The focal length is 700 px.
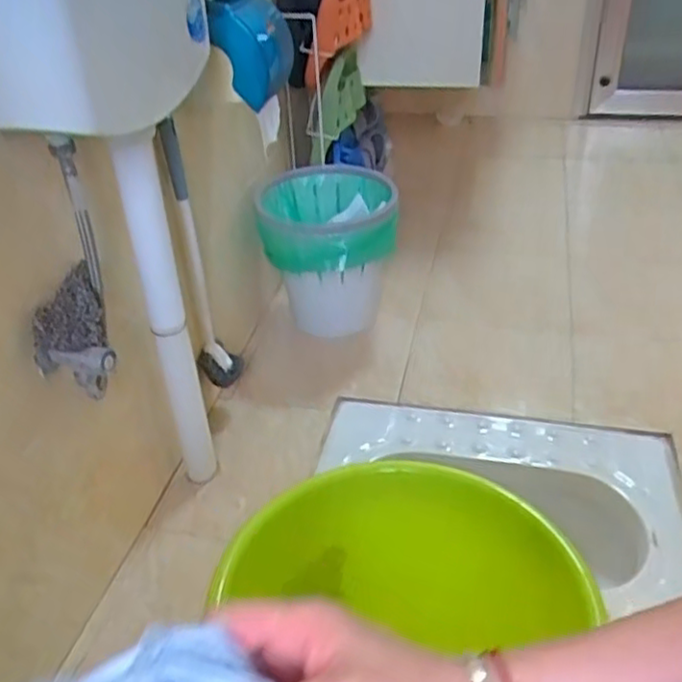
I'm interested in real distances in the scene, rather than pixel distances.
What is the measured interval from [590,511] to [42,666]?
0.774 m

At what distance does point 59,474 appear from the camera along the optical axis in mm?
809

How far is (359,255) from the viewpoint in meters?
1.225

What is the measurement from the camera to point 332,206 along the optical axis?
134.4 cm

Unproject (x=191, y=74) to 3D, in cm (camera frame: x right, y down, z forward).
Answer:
(-18.0, -32.1, 84.5)

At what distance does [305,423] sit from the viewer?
3.819 feet

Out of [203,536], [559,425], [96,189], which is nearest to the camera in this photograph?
[96,189]

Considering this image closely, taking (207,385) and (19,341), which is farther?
(207,385)

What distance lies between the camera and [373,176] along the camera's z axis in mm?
1306

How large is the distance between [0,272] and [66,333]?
88 millimetres

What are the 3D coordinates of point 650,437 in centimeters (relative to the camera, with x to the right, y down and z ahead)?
(49.7, 15.5, 112.5)

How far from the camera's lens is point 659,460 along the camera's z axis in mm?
1094

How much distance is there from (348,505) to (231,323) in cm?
63.4

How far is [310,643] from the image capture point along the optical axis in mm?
296

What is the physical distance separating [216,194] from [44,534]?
705mm

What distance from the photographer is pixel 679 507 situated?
1.038 metres

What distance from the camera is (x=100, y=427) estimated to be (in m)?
0.869

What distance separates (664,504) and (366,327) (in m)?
0.581

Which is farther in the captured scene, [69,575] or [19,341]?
[69,575]

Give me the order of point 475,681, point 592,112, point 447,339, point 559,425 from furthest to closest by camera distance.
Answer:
point 592,112 → point 447,339 → point 559,425 → point 475,681

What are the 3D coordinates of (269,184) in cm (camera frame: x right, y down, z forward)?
(-13.8, -30.2, 135.7)

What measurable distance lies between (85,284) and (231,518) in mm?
433

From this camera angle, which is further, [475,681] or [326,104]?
[326,104]
